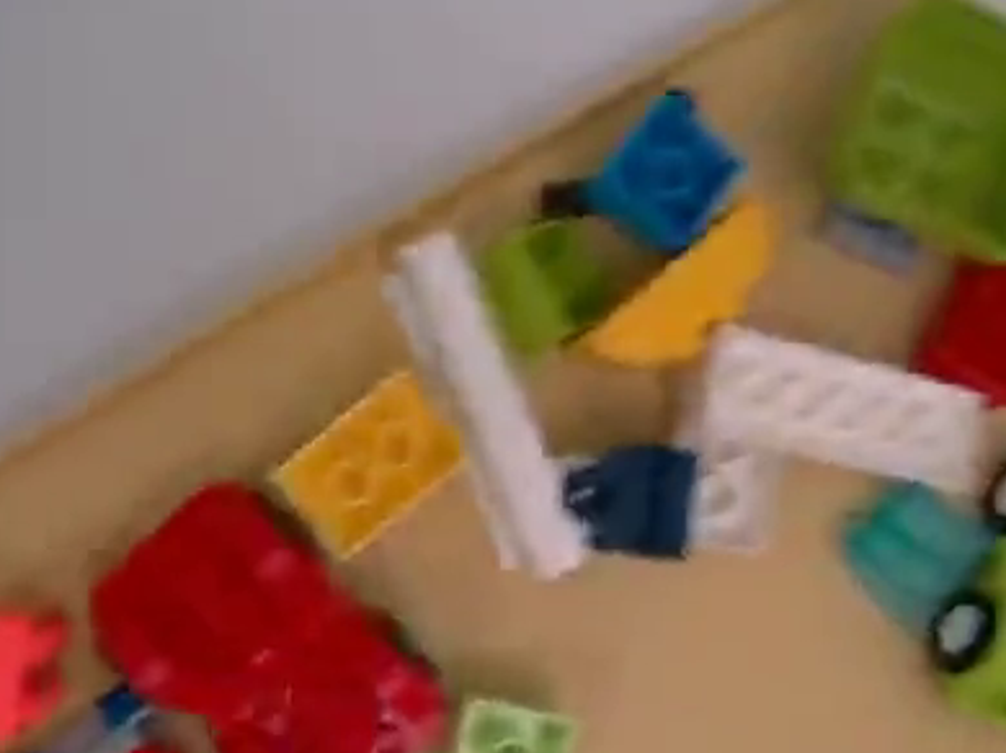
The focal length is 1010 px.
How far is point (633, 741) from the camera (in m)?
0.321
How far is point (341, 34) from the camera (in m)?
0.306
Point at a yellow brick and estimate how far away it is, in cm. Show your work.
Location: (370, 465)
Endpoints: (306, 520), (436, 411)
Apparent size = √((436 − 306)² + (520 − 411)²) = 170 px
Physical size ≈ 4.8 cm
Distance from the camera = focal length × physical size / apparent size = 1010 × 4.8 / 170 = 28.5 cm
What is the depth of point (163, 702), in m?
0.275
